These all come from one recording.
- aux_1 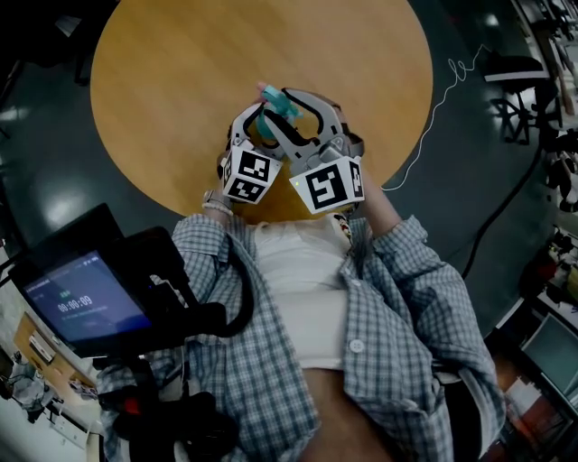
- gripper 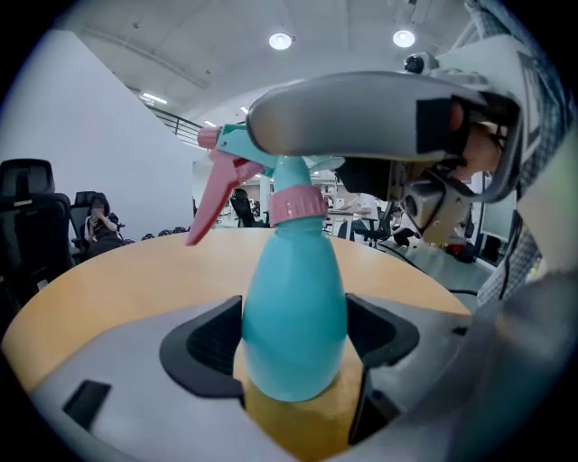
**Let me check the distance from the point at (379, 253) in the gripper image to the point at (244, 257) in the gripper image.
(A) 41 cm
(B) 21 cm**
(A) 41 cm

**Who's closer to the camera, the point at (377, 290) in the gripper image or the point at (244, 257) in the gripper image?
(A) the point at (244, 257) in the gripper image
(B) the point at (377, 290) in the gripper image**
(B) the point at (377, 290) in the gripper image

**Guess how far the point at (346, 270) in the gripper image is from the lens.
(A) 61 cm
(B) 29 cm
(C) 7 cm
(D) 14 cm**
(B) 29 cm

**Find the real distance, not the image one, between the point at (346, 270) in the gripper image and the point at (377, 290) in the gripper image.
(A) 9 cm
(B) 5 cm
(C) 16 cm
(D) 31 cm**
(A) 9 cm

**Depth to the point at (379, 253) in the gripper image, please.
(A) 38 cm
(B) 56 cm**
(A) 38 cm

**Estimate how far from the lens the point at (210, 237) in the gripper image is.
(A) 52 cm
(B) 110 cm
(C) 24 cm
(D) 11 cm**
(A) 52 cm

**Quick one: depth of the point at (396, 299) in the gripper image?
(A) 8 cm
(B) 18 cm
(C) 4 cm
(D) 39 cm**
(B) 18 cm

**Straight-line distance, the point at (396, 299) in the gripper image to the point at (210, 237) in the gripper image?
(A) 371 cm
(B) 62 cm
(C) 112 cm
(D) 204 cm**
(B) 62 cm

